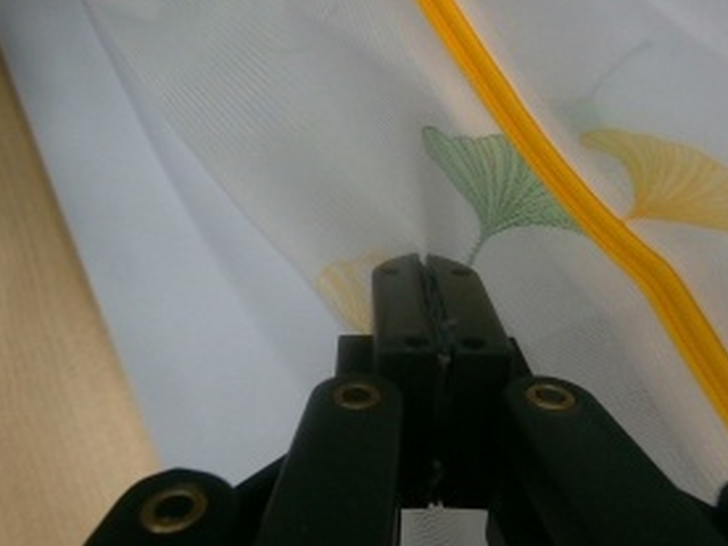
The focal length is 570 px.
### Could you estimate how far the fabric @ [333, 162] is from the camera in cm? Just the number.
16.5

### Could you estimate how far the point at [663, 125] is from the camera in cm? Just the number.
17.0

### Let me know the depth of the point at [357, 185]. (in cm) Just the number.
16.1

